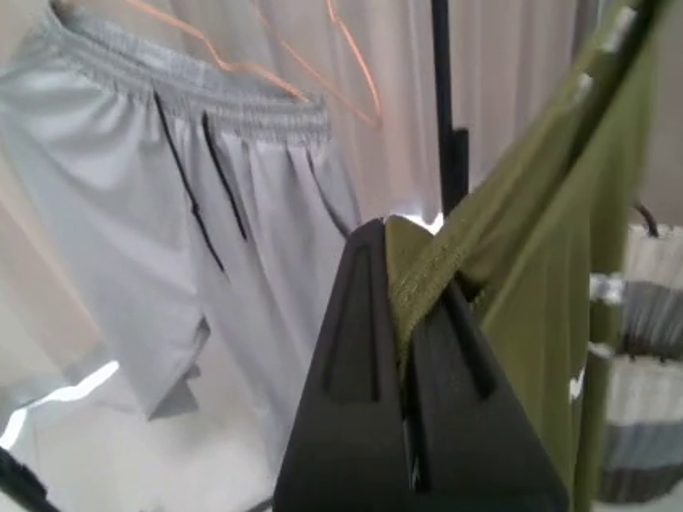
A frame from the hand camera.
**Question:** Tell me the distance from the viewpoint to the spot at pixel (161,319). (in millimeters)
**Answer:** 724 millimeters

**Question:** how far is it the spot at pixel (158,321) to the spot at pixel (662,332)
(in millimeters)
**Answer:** 940 millimeters

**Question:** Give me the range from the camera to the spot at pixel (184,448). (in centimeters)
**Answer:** 121.1 centimeters

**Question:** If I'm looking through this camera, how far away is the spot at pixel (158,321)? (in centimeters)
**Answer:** 72.8 centimeters

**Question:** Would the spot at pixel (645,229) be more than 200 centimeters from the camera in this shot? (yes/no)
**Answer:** No

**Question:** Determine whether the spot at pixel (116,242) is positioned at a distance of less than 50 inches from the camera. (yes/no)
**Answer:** Yes

